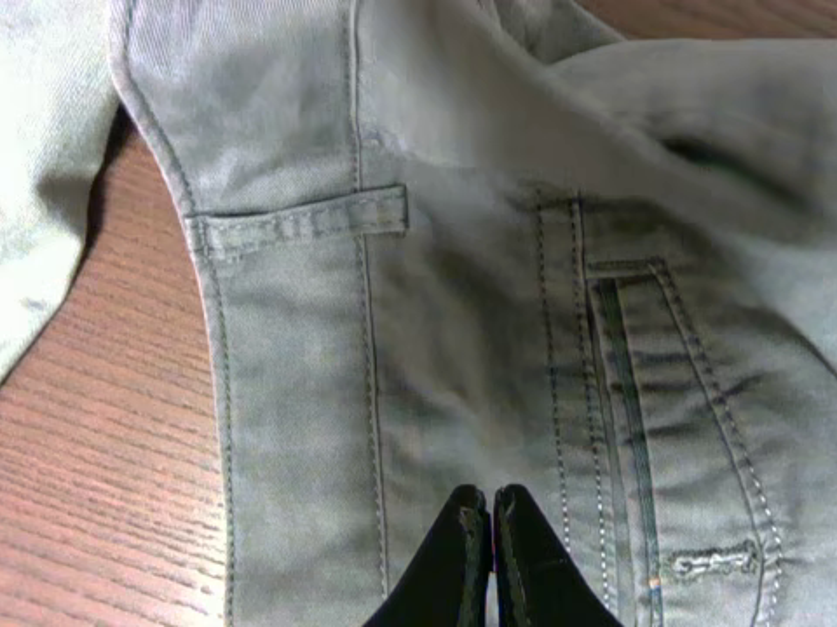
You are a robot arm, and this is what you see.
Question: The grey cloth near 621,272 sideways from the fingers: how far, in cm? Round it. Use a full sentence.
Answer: The left/right displacement of the grey cloth near 621,272 relative to the tool tip is 3 centimeters right.

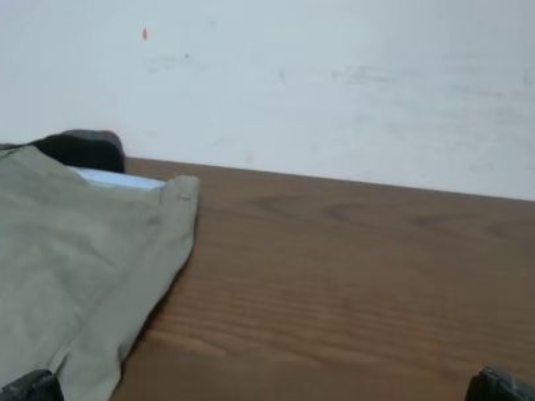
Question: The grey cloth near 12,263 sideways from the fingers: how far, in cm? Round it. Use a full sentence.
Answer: The left/right displacement of the grey cloth near 12,263 relative to the tool tip is 19 centimeters left.

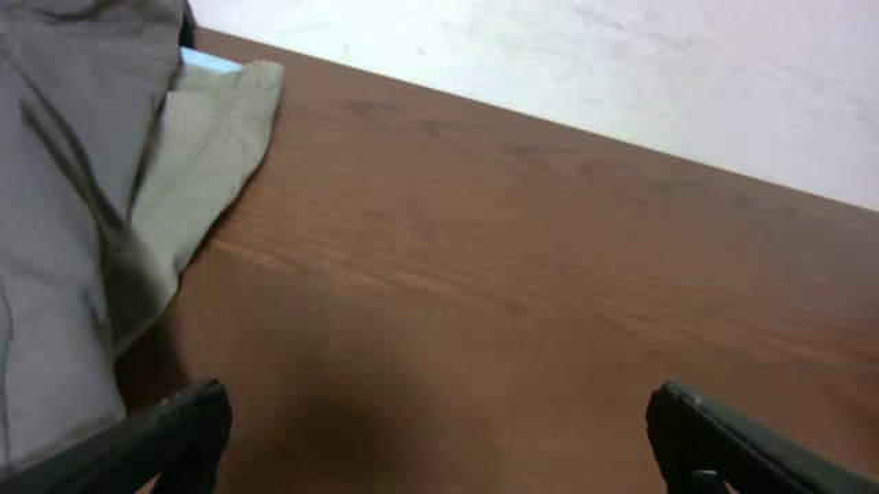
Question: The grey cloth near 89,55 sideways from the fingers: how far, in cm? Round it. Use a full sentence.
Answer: The left/right displacement of the grey cloth near 89,55 relative to the tool tip is 24 centimeters left.

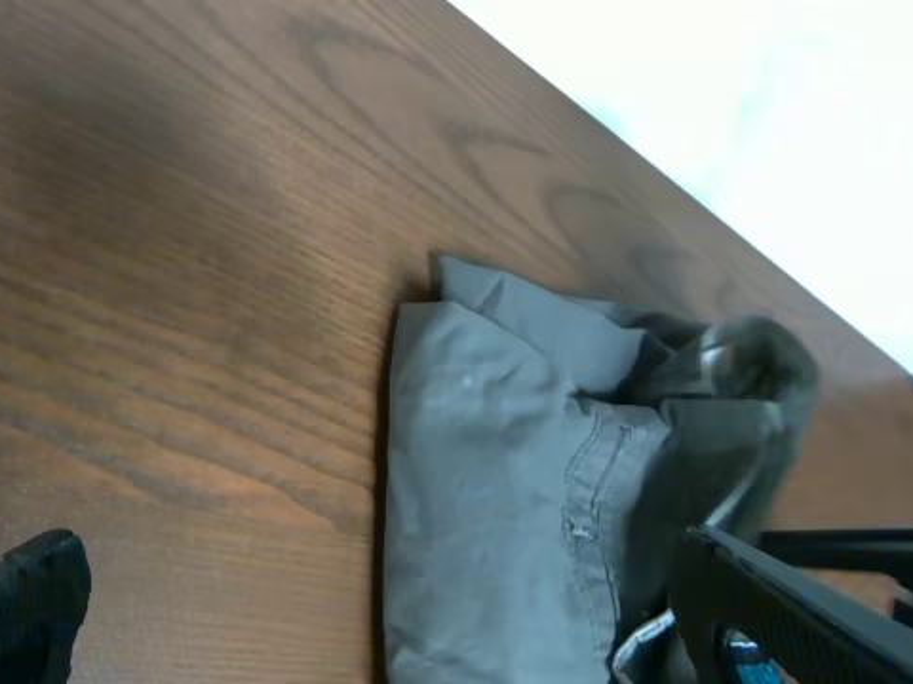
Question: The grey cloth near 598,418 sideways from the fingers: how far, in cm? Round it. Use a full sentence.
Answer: The left/right displacement of the grey cloth near 598,418 relative to the tool tip is 14 centimeters right.

